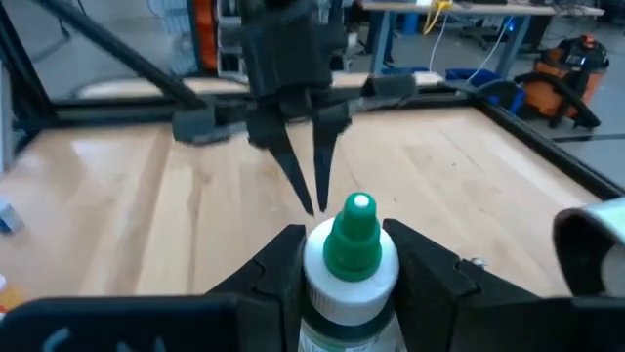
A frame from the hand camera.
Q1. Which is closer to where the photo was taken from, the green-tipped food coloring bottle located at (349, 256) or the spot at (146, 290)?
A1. It looks like the green-tipped food coloring bottle located at (349, 256) is nearer.

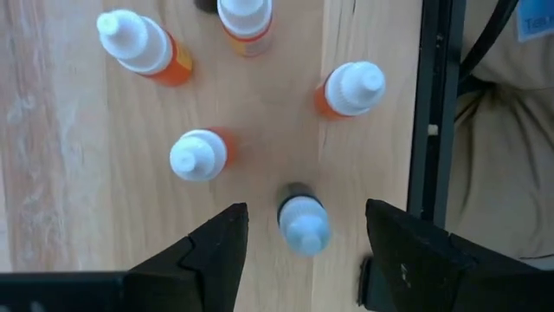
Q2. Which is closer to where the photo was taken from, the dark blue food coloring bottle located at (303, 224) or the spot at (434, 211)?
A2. It looks like the dark blue food coloring bottle located at (303, 224) is nearer.

